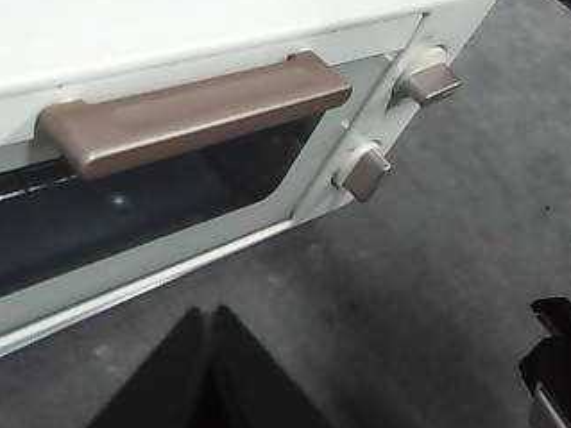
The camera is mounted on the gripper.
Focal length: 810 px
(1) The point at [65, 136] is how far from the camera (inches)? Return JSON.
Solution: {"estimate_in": 10}
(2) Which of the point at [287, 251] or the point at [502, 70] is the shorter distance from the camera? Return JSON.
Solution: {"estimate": "point at [287, 251]"}
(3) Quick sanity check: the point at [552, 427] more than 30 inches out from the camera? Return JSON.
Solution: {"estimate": false}
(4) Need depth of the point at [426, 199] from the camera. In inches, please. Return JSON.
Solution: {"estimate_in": 26}
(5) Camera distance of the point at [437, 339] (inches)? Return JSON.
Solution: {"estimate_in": 22}
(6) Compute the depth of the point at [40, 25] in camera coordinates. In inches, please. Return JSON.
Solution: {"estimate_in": 10}
